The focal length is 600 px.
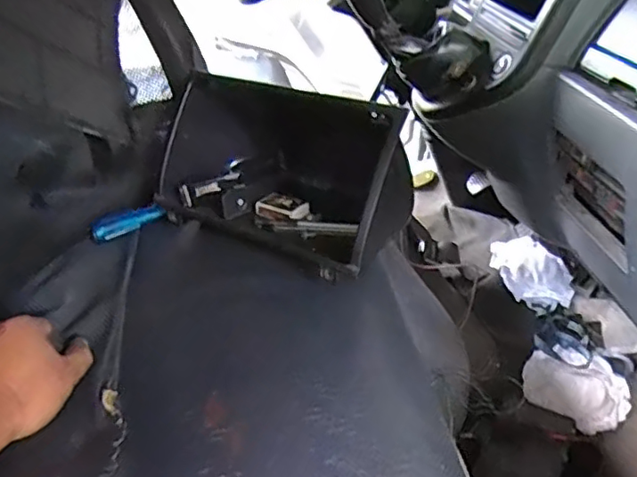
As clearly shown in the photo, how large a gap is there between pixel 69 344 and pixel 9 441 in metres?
0.105

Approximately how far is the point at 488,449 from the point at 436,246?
0.413 m

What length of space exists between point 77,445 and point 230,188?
34.3 centimetres

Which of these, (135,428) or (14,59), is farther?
(14,59)

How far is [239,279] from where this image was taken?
655 mm

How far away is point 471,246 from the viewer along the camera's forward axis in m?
1.369

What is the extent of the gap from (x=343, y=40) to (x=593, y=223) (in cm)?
122.7

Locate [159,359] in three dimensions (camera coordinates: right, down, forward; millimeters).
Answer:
(-150, 114, 570)

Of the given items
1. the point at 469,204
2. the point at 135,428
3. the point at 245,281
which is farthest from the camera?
the point at 469,204

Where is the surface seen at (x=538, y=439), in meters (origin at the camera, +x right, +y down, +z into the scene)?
(0.323, 0.295, 0.884)

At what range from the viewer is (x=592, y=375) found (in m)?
1.008

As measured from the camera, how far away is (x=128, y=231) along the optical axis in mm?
733

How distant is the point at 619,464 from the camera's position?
869 millimetres

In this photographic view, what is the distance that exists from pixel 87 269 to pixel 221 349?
0.216m

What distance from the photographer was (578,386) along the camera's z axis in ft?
3.238

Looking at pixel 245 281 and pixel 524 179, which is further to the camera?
pixel 524 179

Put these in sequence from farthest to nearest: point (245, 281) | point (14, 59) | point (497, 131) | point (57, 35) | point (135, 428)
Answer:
1. point (497, 131)
2. point (57, 35)
3. point (14, 59)
4. point (245, 281)
5. point (135, 428)

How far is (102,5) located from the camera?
3.061 feet

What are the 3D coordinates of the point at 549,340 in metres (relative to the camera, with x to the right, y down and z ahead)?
(0.409, 0.181, 1.069)

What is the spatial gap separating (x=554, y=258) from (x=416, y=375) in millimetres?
713

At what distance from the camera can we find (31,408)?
50.0 cm

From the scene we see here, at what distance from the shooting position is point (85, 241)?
0.716 meters

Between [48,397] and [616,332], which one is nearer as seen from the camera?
[48,397]
